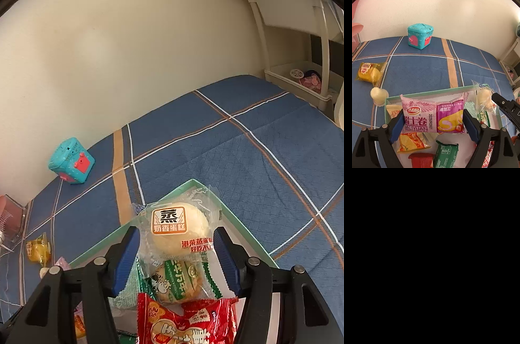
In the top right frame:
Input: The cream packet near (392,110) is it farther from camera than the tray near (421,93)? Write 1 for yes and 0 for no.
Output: 0
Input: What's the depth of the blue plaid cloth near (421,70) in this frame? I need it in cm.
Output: 21.7cm.
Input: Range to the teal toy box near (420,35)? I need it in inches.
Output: 8.6in.
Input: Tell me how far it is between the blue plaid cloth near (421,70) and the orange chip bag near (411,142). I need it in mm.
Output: 178mm.
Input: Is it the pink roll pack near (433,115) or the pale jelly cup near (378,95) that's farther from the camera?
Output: The pale jelly cup.
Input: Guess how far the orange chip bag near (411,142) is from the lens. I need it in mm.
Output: 97mm.
